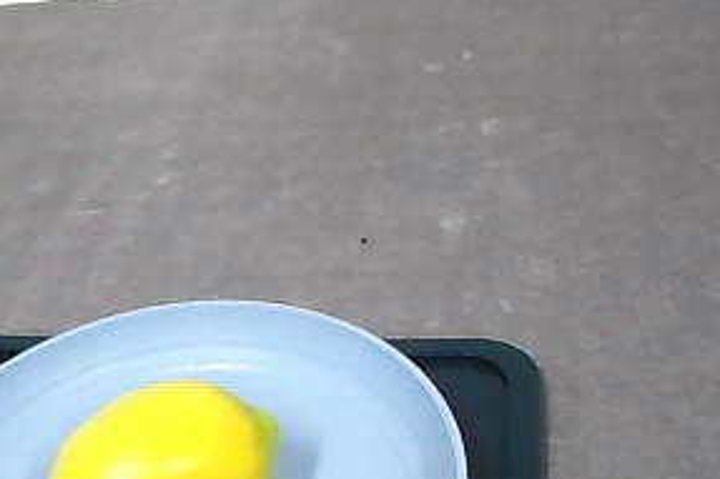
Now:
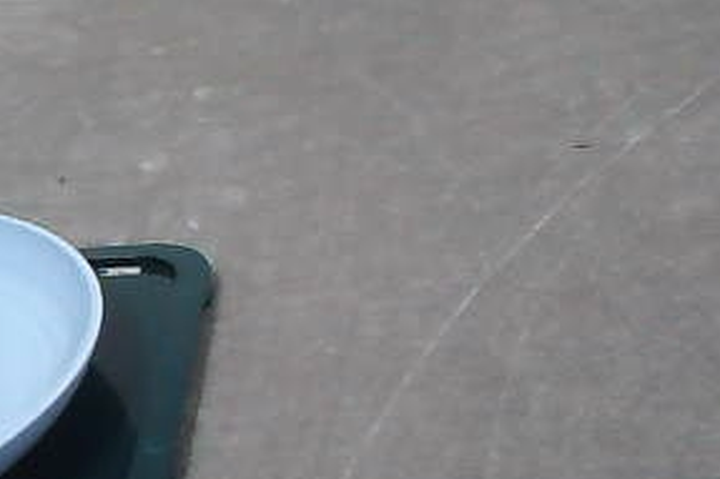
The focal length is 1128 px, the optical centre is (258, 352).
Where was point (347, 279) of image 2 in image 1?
[677, 387]
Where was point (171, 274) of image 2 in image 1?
[501, 380]
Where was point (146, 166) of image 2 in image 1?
[447, 225]
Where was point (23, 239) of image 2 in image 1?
[366, 351]
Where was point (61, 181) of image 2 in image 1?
[364, 242]
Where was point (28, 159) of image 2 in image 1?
[326, 210]
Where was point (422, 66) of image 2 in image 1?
out of view
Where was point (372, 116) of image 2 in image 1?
[675, 167]
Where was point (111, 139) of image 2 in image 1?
[405, 186]
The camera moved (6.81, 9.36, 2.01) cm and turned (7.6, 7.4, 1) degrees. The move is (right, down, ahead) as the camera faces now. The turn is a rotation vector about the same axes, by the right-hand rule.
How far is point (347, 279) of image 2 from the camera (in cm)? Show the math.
Match in image 1: (677, 387)
Lens distortion: small
Corrected for the turn = (677, 387) rotated by (-7.6, -7.4, -1) degrees = (524, 528)
Shift in y = 528 − 279 = 249 px
Pixels from centre = 528 − 352 = 176 px
Depth = (focal length × move down − pixels from centre × move ahead) ÷ shift = (1128 × 9.36 − 176 × 2.01) ÷ 249 = (10558.08 − 353.76) ÷ 249 = 10204.32 ÷ 249 = 41.0 cm
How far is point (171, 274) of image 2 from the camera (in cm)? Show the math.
Match in image 1: (501, 380)
Lens distortion: small
Corrected for the turn = (501, 380) rotated by (-7.6, -7.4, -1) degrees = (355, 526)
Shift in y = 526 − 274 = 252 px
Pixels from centre = 526 − 352 = 174 px
Depth = (focal length × move down − pixels from centre × move ahead) ÷ shift = (1128 × 9.36 − 174 × 2.01) ÷ 252 = (10558.08 − 349.74) ÷ 252 = 10208.34 ÷ 252 = 40.5 cm
